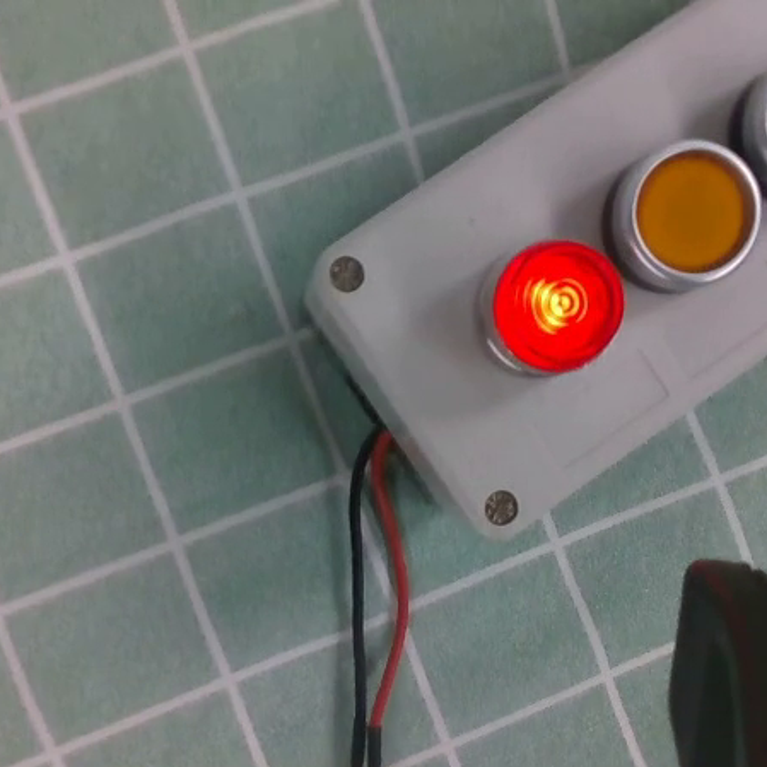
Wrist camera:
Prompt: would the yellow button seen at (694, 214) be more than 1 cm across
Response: Yes.

